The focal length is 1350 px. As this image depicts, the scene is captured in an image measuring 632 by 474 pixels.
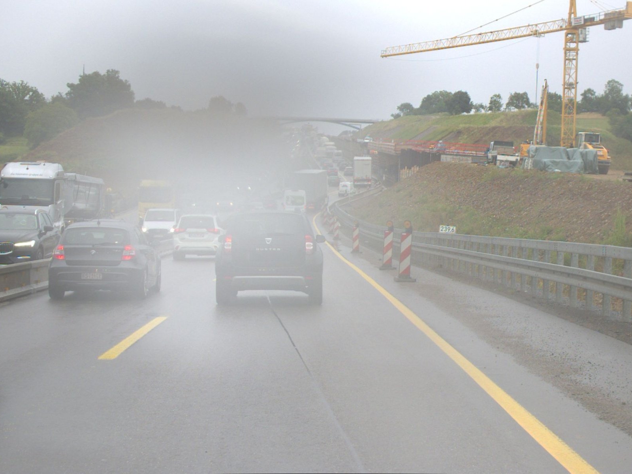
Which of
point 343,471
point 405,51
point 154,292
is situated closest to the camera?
point 343,471

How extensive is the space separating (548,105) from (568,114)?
17 cm

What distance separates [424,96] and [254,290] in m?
12.3

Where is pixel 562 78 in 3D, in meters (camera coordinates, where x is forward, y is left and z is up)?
(9.19, -1.68, 1.07)

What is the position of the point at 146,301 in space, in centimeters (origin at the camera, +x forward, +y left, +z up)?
(2341, 292, -111)

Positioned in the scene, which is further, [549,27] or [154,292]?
[154,292]

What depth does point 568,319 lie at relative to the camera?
925 cm

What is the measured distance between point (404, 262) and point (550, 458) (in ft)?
104

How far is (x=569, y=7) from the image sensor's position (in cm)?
910

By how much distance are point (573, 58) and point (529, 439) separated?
2615 millimetres

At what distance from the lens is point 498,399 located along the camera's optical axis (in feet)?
37.1

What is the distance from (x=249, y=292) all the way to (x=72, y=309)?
3284mm

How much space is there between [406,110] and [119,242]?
19272 mm

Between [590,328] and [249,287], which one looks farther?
[249,287]

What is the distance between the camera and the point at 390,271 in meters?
33.2

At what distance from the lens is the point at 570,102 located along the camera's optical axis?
9.24 metres

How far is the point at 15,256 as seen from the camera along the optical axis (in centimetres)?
2631

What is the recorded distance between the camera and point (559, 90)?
9.15 meters

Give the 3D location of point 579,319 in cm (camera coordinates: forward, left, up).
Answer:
(921, -179, -56)

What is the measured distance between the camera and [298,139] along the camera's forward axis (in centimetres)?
2185

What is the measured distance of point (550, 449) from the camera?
9.07 metres

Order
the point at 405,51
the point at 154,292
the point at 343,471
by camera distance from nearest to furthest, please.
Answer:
the point at 343,471, the point at 154,292, the point at 405,51

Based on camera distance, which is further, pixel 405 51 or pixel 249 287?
pixel 405 51
